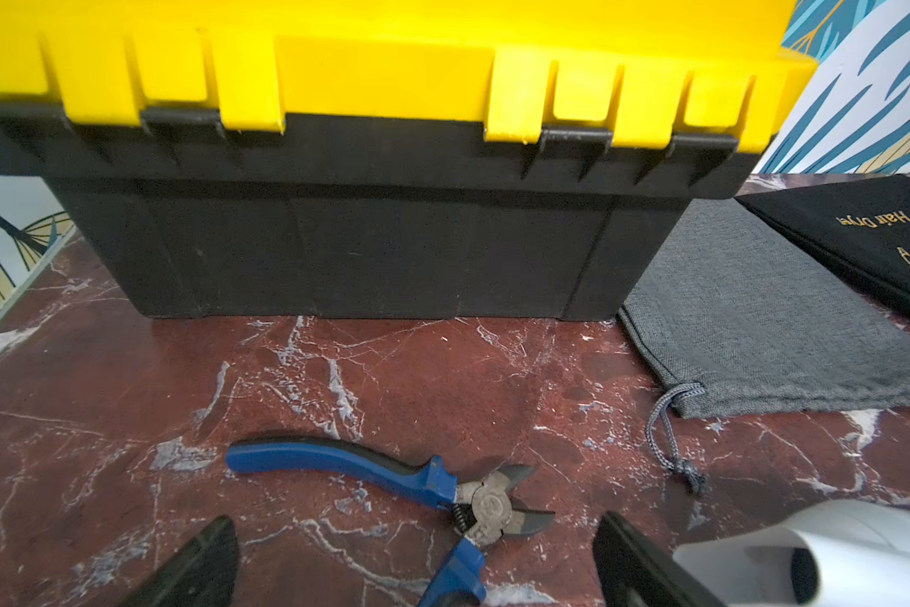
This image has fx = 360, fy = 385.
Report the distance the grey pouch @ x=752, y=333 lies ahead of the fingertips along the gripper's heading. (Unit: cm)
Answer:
17.2 cm
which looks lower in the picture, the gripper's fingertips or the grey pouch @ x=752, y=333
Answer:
the gripper's fingertips
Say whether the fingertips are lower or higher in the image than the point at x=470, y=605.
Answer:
higher
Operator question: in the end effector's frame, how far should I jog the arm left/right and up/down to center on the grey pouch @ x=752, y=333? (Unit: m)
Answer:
right: 0.249 m, down: 0.039 m
